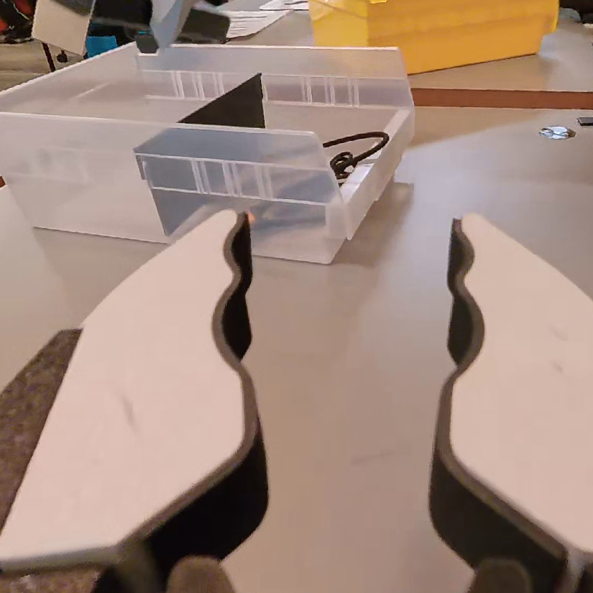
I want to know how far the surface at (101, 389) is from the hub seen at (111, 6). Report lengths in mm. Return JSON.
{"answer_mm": 371}
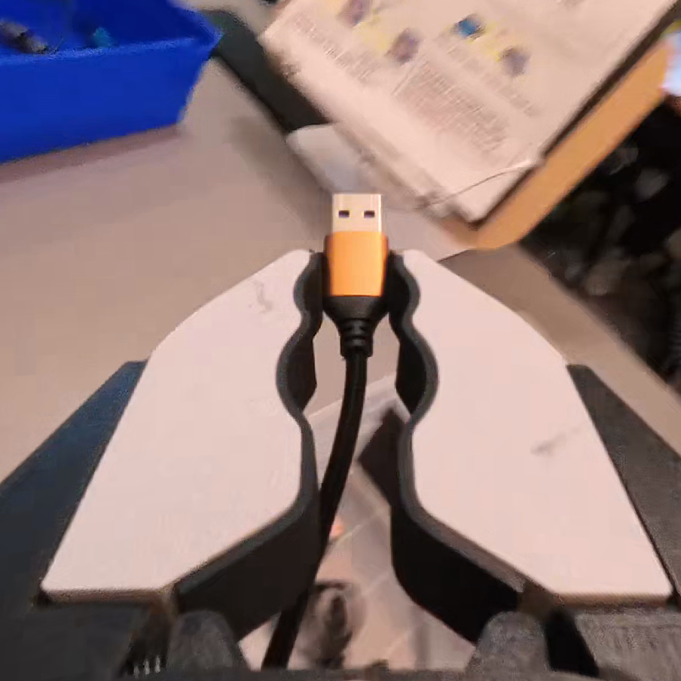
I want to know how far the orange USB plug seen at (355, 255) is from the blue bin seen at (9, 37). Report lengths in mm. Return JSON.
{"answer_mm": 624}
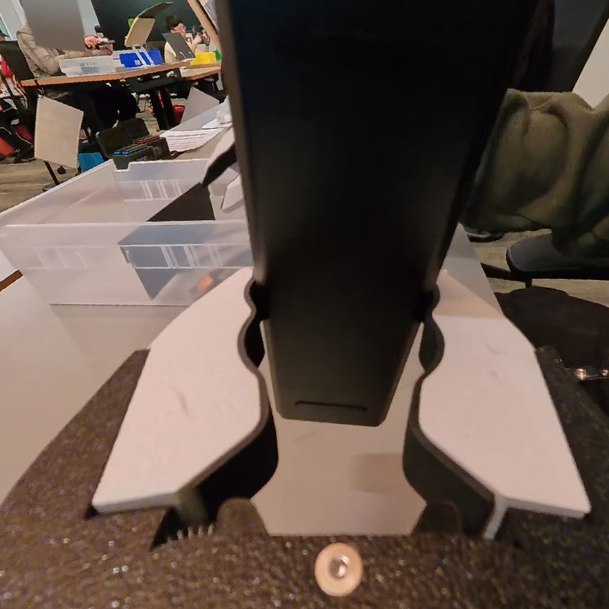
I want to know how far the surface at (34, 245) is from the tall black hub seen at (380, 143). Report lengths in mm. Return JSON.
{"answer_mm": 439}
